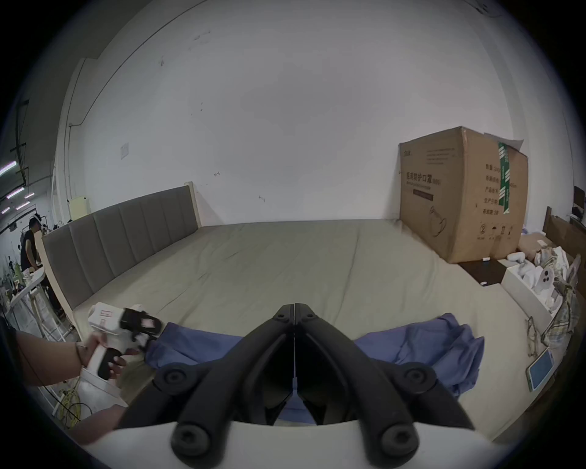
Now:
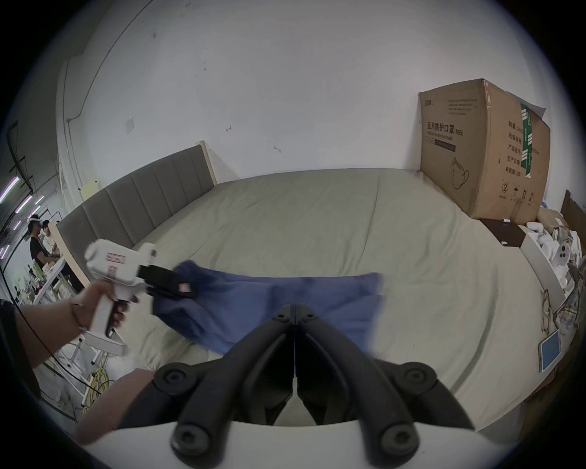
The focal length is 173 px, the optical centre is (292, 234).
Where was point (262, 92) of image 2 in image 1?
[252, 141]
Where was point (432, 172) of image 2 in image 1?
[411, 220]
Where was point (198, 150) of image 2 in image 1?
[186, 190]
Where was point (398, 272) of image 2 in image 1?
[374, 328]
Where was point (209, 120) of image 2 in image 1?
[199, 162]
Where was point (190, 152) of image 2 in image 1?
[178, 192]
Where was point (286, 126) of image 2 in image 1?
[271, 176]
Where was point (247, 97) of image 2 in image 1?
[237, 144]
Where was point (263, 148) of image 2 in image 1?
[248, 196]
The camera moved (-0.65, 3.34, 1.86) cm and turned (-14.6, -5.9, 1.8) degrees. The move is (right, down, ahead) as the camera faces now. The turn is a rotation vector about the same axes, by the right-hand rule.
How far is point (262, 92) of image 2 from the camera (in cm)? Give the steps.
Same point in image 1: (252, 141)
Lens distortion: too large to triangulate
Estimated depth ~ 84.1 cm
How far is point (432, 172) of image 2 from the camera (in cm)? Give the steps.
Same point in image 1: (411, 220)
Lens distortion: too large to triangulate
Estimated depth ~ 69.2 cm
